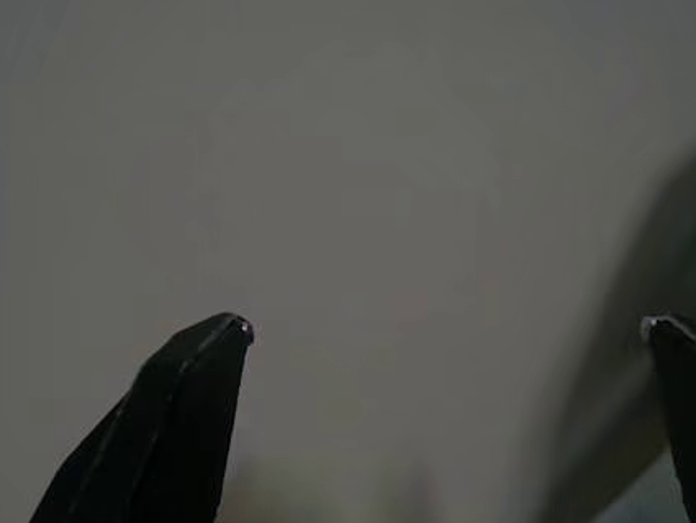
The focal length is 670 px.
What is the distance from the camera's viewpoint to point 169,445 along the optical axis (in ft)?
0.264

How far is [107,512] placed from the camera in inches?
2.76

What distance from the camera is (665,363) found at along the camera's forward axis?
10.0cm

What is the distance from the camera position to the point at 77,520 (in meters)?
0.069

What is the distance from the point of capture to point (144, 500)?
2.90 inches

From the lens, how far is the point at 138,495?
7.2 cm

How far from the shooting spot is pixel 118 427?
0.262 feet

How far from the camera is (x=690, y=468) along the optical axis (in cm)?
8.9

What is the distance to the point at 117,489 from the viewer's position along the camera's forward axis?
0.072 metres
